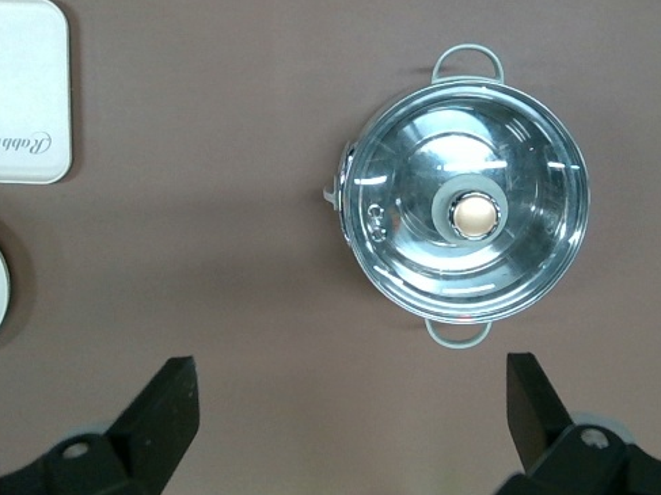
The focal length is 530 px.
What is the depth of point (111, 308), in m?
0.66
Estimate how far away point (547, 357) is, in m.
0.66
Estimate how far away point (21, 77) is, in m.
0.62
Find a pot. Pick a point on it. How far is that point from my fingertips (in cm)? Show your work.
Where the fingertips would meet: pixel (352, 364), depth ≈ 16.4 cm
Pot: pixel (464, 208), depth ≈ 45.9 cm
Forward = object depth − fingertip depth = 45.9 − 16.4 = 29.5 cm
Right of the fingertips ≈ 7.8 cm
Down from the fingertips ≈ -2.9 cm
Straight-line distance = √(forward² + right² + down²) = √(29.5² + 7.8² + (-2.9)²) = 30.7 cm
